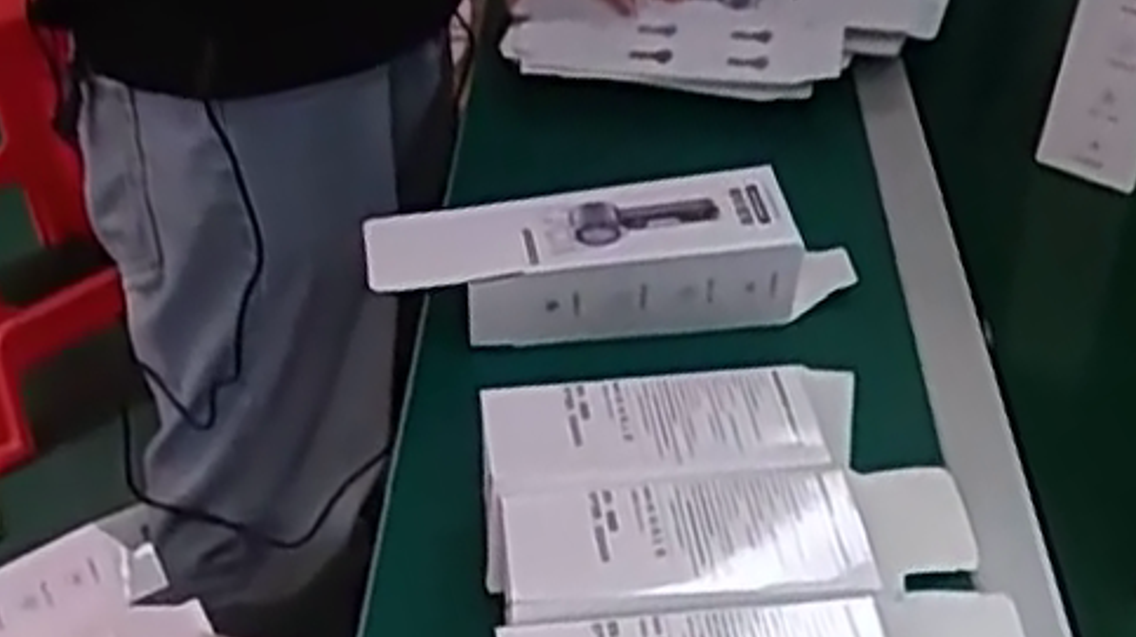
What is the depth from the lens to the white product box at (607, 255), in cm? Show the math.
Opposite edges: (368, 287), (799, 228)
Actual size parallel to the image plane ≈ 26.1 cm
Apparent size = √((799 − 368)² + (287 − 228)²) = 435 px
Focal length ≈ 1430 px
Distance = focal length × actual size ÷ apparent size = 1430 × 26.1 ÷ 435 = 85.8 cm
